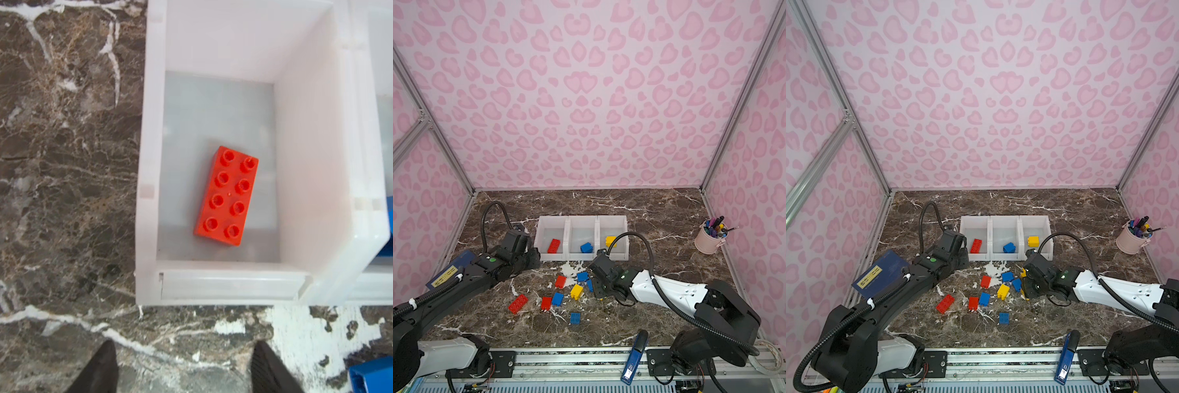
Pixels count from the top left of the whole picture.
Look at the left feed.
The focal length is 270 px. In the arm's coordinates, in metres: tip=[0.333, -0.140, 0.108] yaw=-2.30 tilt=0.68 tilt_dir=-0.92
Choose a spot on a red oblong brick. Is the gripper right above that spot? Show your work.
Red oblong brick: pixel (225, 196)
Going straight down, the gripper lands at: (160, 309)
Gap right in the image ≈ 0.045 m
Gap up in the image ≈ 0.075 m
Image right, in the arm's axes = (cos(yaw), sin(yaw)) = (cos(-2.30), sin(-2.30)) = (-0.666, -0.746)
Image up, in the arm's axes = (-sin(yaw), cos(yaw)) = (0.746, -0.666)
Move = gap right * image right + gap up * image up = 0.045 * (-0.666, -0.746) + 0.075 * (0.746, -0.666) = (0.026, -0.084) m
New position = tip + move = (0.333, -0.140) + (0.026, -0.084) = (0.359, -0.224) m
Distance to move = sqrt(0.026^2 + (-0.084)^2) = 0.088 m
Lined up (within 0.02 m)? 0.088 >= 0.02, so no
